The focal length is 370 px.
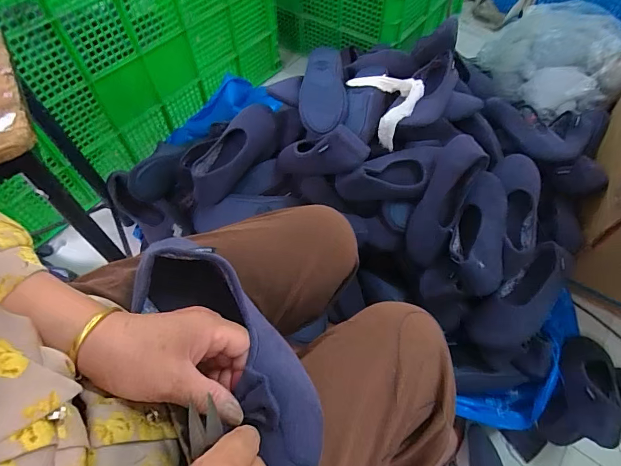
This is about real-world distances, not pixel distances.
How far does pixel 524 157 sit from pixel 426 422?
0.589 meters

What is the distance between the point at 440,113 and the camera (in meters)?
0.757

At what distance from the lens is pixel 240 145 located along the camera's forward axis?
81.0 cm

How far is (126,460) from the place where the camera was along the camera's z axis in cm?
24.4

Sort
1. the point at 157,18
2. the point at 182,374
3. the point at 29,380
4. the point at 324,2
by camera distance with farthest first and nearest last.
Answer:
the point at 324,2
the point at 157,18
the point at 182,374
the point at 29,380

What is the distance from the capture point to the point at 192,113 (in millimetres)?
1156

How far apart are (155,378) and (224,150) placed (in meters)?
0.630

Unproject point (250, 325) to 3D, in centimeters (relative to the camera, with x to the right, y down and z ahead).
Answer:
(-4.9, 7.6, 30.3)

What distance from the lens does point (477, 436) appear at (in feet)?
2.235

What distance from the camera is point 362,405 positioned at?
0.313 meters

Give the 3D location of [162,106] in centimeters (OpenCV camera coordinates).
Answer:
(-41.9, -35.8, 105.5)

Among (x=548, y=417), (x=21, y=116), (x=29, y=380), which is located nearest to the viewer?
(x=29, y=380)

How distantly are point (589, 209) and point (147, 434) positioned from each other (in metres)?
0.901

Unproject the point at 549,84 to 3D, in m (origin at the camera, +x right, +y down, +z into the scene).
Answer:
(0.698, -0.432, 1.074)

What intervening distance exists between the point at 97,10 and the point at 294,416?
91.5 cm

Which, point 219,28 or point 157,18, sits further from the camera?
point 219,28

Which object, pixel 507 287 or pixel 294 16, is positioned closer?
pixel 507 287

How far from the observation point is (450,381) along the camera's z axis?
0.371 metres

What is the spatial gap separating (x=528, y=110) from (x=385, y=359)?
877mm

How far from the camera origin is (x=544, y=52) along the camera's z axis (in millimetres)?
1121

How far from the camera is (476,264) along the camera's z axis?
63.9 cm

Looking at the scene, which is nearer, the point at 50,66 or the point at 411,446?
the point at 411,446

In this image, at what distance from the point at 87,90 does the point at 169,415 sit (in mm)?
872
